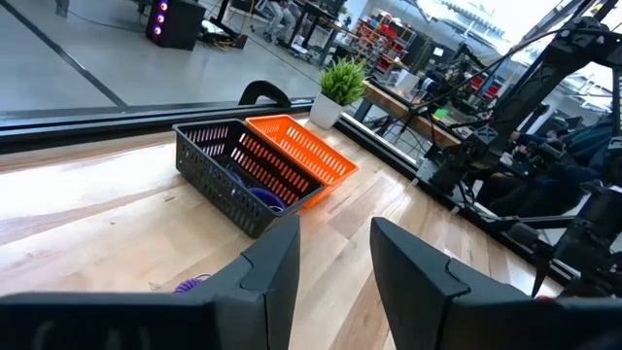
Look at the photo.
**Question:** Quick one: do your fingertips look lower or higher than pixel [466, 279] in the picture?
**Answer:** higher

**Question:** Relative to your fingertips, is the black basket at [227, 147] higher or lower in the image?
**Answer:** higher

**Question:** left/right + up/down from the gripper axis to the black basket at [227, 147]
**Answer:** left by 12.7 cm / down by 5.1 cm

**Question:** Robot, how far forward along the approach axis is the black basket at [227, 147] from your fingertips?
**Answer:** about 31.8 cm

